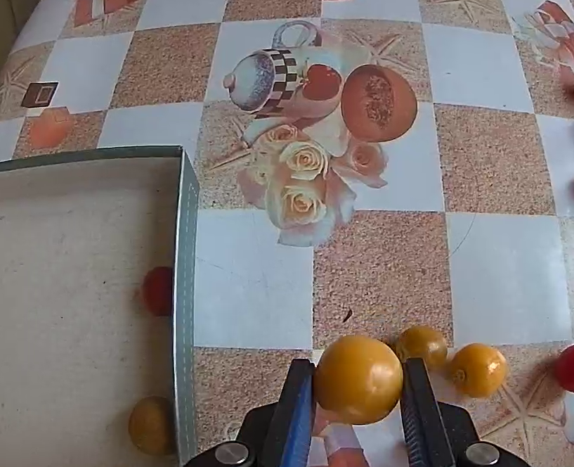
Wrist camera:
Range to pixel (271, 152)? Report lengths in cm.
22.1 centimetres.
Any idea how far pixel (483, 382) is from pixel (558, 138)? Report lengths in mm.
152 millimetres.
